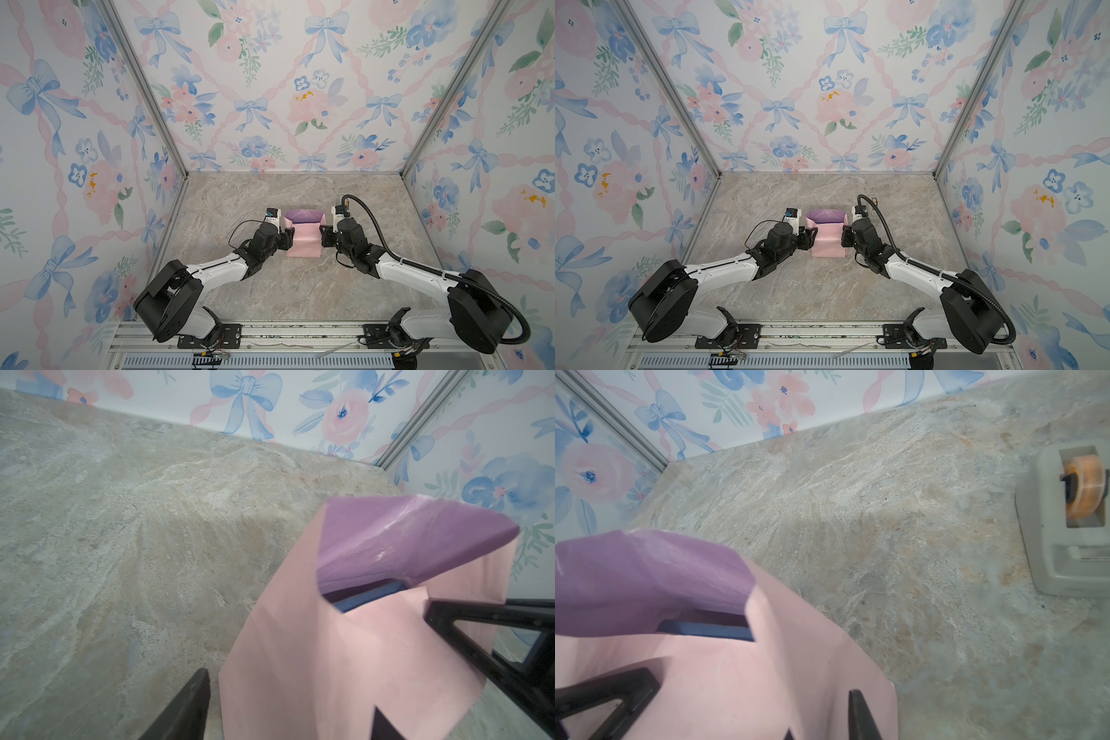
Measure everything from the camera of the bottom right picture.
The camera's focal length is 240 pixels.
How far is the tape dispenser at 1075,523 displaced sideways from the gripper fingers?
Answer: Best guess: 19.3 centimeters right.
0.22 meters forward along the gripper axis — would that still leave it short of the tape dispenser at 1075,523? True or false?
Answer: false
